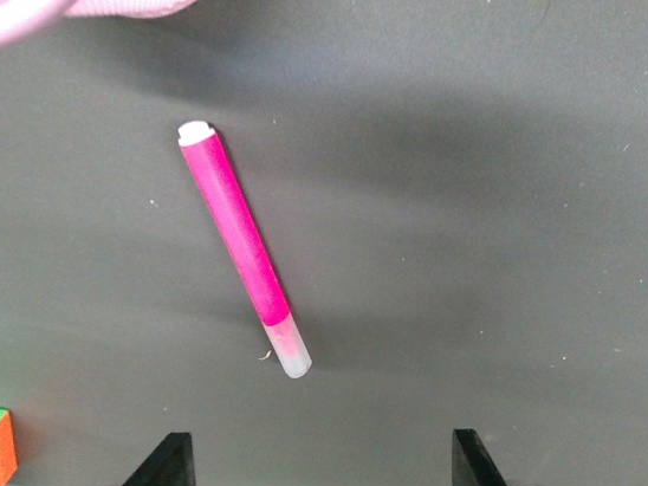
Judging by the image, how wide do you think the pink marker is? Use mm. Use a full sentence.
Side to side, the width of the pink marker is about 15 mm.

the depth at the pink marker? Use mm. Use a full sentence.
The distance between the lens and the pink marker is 179 mm.

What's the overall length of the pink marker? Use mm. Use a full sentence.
Measured end to end, the pink marker is approximately 132 mm.

